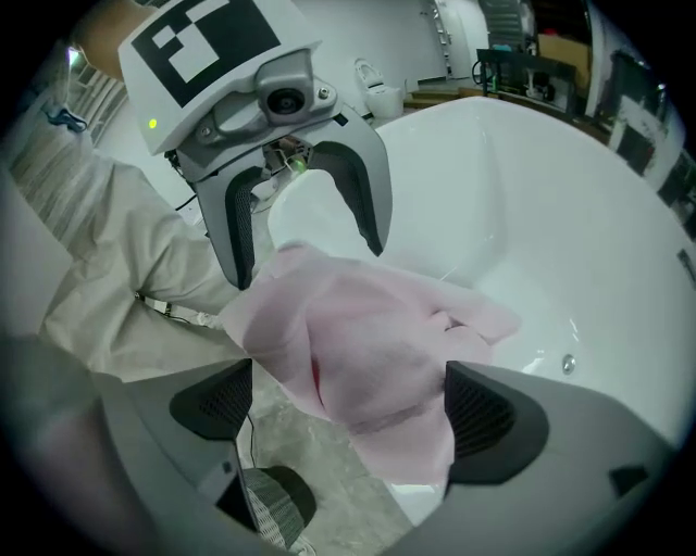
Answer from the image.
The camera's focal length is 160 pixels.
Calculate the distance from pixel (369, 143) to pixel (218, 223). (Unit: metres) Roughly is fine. 0.14
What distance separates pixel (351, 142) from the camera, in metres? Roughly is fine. 0.11
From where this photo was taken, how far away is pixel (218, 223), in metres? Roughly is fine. 0.11
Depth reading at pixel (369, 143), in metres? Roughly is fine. 0.11
